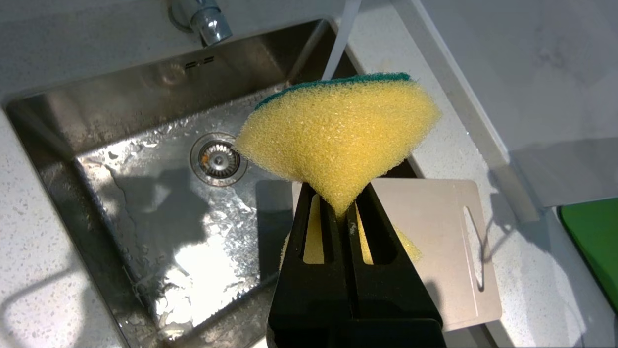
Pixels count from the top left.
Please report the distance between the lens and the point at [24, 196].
Around 34.7 centimetres.
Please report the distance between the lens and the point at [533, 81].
Around 48.7 centimetres.
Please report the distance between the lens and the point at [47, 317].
Around 33.0 centimetres.
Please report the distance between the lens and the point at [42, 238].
Around 34.4 centimetres.
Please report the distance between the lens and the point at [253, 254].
Around 61.5 centimetres.
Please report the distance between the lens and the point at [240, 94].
Around 66.3 centimetres.
